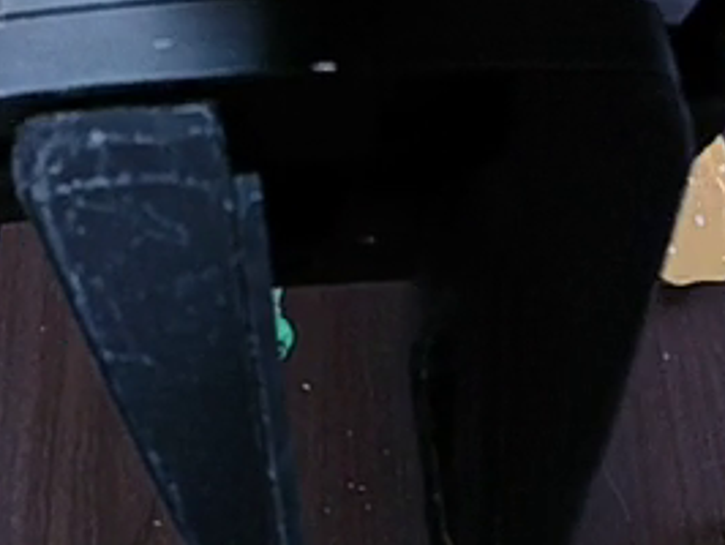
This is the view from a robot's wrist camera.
> Estimate, in the real 3D scene, the distance from point (x=148, y=224) to point (x=688, y=309). Round it.
~0.58 m
> Estimate, in the real 3D scene, the distance from point (x=410, y=31) to point (x=53, y=53). Round it.
~0.03 m
> Estimate, in the real 3D scene, the distance from point (x=524, y=72) to point (x=494, y=287). Round it.
~0.02 m
> What depth does the camera see point (x=148, y=224) at? Round it.
~0.08 m
